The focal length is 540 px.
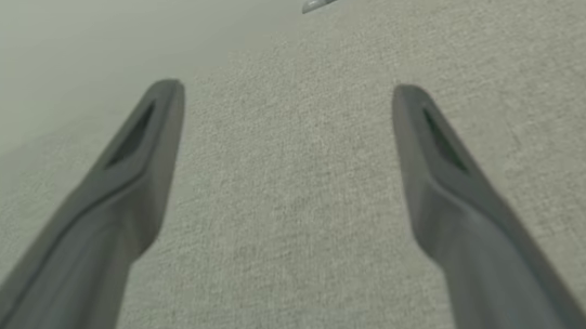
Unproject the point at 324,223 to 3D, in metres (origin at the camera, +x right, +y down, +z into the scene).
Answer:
(0.014, 0.025, 0.245)

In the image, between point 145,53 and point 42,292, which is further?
point 145,53

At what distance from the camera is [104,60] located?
802mm

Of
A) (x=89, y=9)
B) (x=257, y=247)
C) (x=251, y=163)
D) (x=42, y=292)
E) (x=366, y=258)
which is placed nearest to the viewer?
(x=42, y=292)

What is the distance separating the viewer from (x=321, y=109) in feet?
0.99

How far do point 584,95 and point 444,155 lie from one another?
0.544ft

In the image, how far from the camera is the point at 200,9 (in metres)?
0.73

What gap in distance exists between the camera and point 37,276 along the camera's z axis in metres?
0.07

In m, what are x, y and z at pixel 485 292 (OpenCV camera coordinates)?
(0.025, 0.016, 0.072)

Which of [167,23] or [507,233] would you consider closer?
[507,233]

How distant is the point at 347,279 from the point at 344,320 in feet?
0.05

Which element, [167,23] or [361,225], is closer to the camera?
[361,225]

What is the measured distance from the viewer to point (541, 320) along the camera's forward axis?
6.6cm

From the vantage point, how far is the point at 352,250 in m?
0.23

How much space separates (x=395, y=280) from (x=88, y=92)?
75.4cm

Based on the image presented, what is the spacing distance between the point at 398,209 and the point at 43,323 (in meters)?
0.18

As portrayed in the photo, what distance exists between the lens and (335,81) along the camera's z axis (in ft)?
1.04

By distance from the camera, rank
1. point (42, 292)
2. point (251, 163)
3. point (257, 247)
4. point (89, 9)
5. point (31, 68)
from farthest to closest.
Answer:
1. point (31, 68)
2. point (89, 9)
3. point (251, 163)
4. point (257, 247)
5. point (42, 292)

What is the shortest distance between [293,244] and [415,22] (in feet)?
0.53

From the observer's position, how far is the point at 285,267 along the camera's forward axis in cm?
24.0

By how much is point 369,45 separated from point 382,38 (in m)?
0.01

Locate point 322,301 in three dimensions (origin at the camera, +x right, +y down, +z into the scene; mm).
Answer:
(11, 52, 220)

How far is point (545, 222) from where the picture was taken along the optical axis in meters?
0.20
